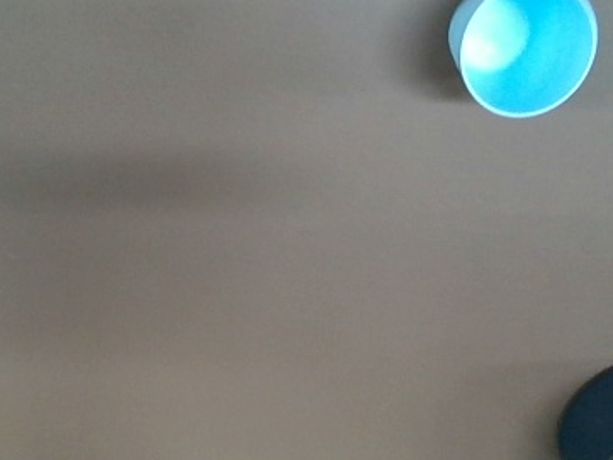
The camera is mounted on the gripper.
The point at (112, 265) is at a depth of 0.52 meters.
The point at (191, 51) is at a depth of 0.46 meters.
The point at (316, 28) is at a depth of 0.45 meters.
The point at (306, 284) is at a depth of 0.53 meters.
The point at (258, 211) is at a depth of 0.51 meters.
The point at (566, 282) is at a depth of 0.54 meters.
